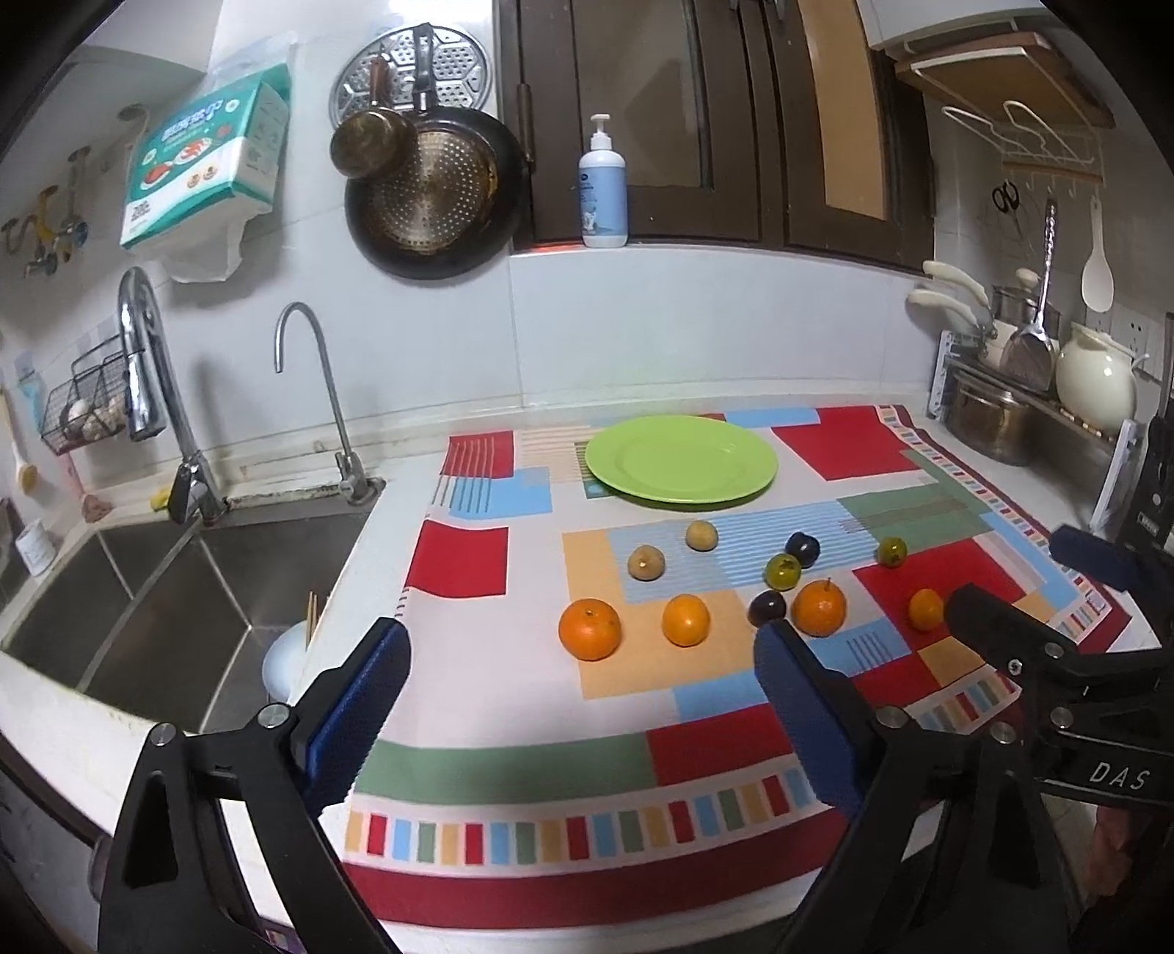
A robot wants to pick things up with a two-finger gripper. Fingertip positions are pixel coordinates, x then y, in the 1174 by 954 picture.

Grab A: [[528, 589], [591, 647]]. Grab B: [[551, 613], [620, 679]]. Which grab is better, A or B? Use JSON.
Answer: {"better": "B", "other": "finger_hits_object"}

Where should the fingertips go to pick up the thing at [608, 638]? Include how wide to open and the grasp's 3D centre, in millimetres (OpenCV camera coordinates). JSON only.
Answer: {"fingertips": [[536, 636], [643, 632]], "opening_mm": 72, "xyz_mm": [6, 92, 292]}

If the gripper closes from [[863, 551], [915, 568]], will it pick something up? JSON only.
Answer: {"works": true}

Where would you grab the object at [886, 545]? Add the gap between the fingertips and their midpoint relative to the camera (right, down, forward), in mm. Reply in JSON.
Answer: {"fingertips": [[867, 566], [914, 554]], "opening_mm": 62, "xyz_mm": [274, 55, 328]}

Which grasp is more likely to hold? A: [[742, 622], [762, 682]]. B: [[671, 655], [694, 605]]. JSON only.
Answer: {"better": "B", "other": "misses"}

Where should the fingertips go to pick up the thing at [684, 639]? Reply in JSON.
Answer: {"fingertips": [[646, 625], [722, 633]]}

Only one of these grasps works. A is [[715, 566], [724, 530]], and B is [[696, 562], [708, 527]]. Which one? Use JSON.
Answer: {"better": "B", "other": "slips"}

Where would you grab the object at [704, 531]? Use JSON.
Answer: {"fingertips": [[663, 539], [738, 550]]}

